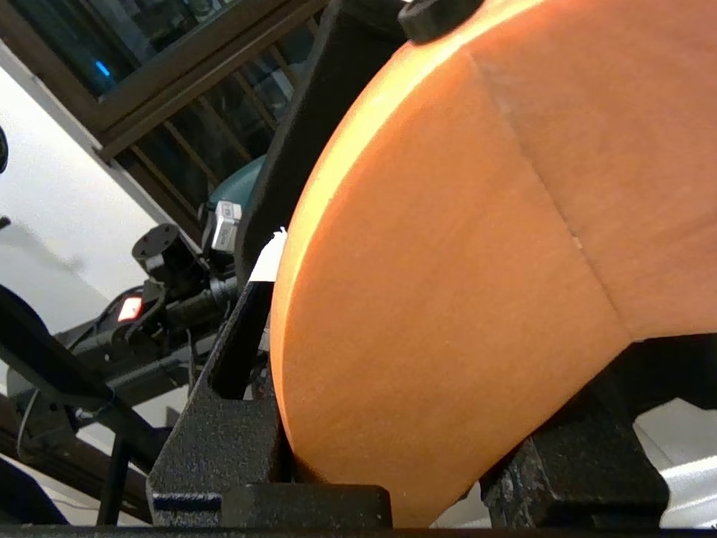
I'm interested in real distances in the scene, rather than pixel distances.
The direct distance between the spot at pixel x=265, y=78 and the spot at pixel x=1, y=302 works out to 1.34 metres.
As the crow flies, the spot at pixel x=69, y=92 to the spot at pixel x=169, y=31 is 0.33 metres.
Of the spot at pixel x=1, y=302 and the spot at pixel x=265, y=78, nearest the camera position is the spot at pixel x=1, y=302.
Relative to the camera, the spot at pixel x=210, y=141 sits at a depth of 1.45 metres.
